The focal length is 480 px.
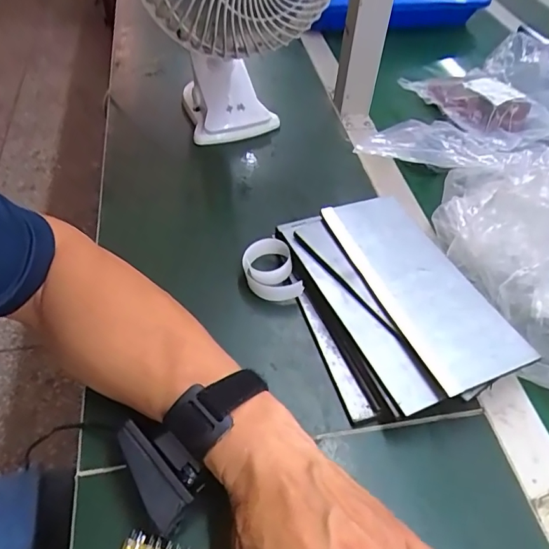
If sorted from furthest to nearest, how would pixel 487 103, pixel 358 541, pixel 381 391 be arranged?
pixel 487 103 → pixel 381 391 → pixel 358 541

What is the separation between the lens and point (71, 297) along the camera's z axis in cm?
33.4

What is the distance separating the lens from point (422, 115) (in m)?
0.665

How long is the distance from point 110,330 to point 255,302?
14.4cm

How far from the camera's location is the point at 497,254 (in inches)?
16.26

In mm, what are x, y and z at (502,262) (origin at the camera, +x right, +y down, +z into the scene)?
(195, -11, 407)

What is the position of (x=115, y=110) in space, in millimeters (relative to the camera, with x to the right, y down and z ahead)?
(-202, -209, 610)

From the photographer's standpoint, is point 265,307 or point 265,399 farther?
point 265,307

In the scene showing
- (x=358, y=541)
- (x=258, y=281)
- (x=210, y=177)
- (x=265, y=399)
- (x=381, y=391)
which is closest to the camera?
(x=358, y=541)

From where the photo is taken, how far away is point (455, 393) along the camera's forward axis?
33.0cm

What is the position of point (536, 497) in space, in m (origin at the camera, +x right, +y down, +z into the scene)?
(0.180, 0.153, 0.328)

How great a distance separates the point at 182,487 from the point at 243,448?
45 millimetres

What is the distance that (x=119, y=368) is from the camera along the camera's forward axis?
0.313 metres

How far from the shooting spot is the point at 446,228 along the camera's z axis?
47.2 centimetres

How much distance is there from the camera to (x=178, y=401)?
0.958 ft

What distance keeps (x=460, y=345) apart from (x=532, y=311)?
0.287ft

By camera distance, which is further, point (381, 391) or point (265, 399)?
point (381, 391)

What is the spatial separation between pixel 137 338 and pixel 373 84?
0.493 metres

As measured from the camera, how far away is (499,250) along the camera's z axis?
0.410 m

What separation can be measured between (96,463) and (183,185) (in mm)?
307

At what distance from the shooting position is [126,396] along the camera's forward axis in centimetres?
31.3

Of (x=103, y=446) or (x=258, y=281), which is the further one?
(x=258, y=281)

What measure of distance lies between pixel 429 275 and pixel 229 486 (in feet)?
0.778
